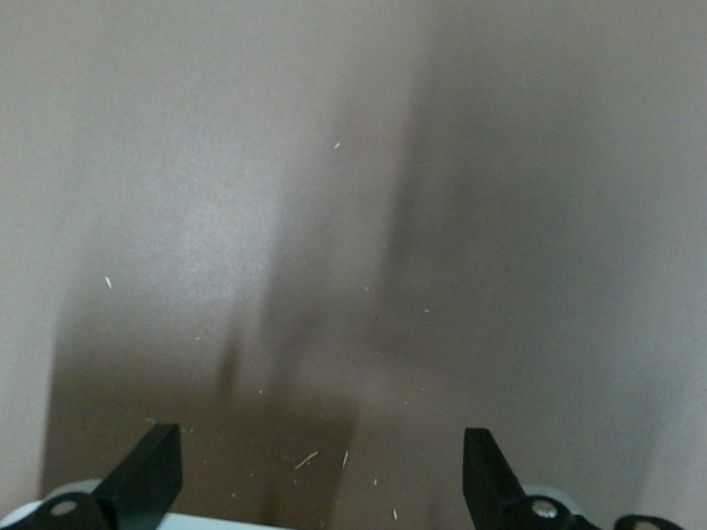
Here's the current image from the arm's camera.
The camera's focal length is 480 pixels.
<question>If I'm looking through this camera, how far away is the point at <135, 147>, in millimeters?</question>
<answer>252 millimeters.</answer>
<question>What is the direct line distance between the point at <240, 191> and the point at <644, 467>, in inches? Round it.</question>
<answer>12 inches.</answer>
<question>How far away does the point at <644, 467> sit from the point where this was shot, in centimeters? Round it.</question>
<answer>30 centimeters.</answer>
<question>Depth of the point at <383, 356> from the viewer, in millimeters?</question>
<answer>276 millimeters.</answer>
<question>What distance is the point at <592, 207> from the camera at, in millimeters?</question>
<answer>273 millimeters.</answer>
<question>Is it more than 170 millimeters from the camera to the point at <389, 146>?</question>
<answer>Yes.</answer>
